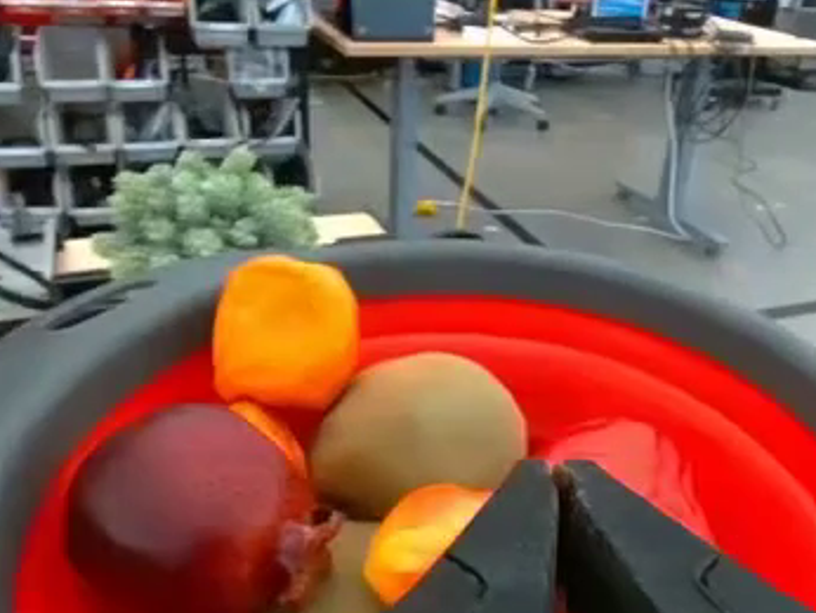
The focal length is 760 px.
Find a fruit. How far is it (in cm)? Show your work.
Position in the image: (199, 529)
Edges: (108, 441), (272, 604)
Size in pixels = sqrt((272 - 108)^2 + (604 - 441)^2) = 231 px
Real size: about 4.6 cm
Depth = focal length * real size / size in pixels = 760 * 4.6 / 231 = 15.1 cm
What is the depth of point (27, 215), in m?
0.680
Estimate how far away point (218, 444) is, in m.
0.152
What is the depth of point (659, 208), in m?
3.296
